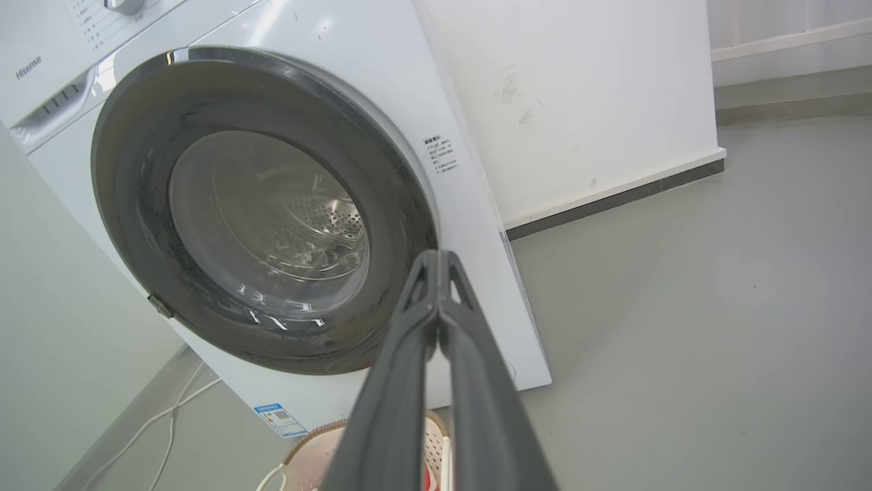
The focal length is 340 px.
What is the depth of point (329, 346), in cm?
55.2
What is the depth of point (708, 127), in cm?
96.4
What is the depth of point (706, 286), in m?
0.707
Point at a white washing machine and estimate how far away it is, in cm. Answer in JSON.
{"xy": [234, 127], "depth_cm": 40.1}
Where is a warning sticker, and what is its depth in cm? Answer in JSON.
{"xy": [437, 144], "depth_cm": 42.3}
